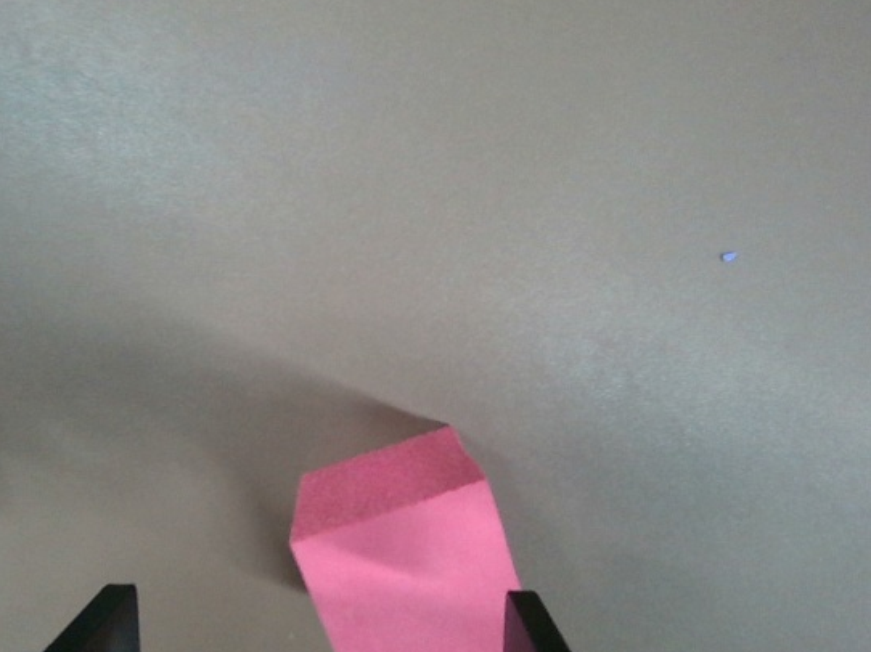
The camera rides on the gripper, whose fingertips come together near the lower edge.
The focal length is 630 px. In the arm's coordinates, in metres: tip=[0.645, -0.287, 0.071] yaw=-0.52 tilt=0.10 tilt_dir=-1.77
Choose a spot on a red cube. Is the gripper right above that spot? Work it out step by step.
Red cube: at (405, 580)
Where the gripper would land: (324, 592)
Gap right in the image: about 0.024 m
Gap up in the image: about 0.003 m
Image right, in the arm's axes = (cos(yaw), sin(yaw)) = (cos(-0.52), sin(-0.52)) = (0.868, -0.497)
Image up, in the arm's axes = (-sin(yaw), cos(yaw)) = (0.497, 0.868)
Move = gap right * image right + gap up * image up = 0.024 * (0.868, -0.497) + 0.003 * (0.497, 0.868) = (0.022, -0.009) m
Target = tip + move = (0.645, -0.287) + (0.022, -0.009) = (0.667, -0.296) m
Distance to move = sqrt(0.022^2 + (-0.009)^2) = 0.024 m
Lined up (within 0.02 m)? 0.024 >= 0.02, so no
